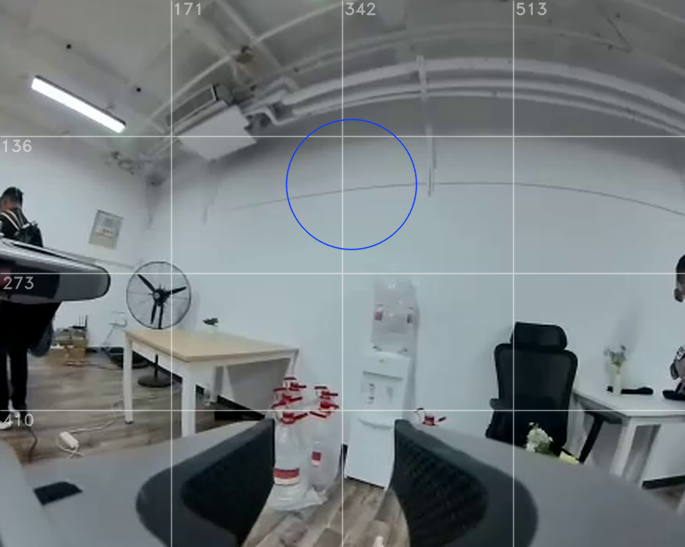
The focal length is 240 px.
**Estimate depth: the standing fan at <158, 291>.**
around 2.24 m

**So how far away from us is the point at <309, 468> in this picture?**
around 1.03 m

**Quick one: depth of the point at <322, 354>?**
around 1.73 m

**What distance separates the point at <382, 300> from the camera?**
around 1.43 m

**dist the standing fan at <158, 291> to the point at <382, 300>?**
around 2.41 m

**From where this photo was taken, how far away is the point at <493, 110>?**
around 1.70 m

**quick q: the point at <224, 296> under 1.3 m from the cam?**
no

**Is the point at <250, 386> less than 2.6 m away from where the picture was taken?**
yes

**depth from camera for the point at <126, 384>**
around 1.26 m

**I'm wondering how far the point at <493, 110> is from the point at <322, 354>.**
around 2.49 m

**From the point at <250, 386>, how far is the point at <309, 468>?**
around 1.11 m

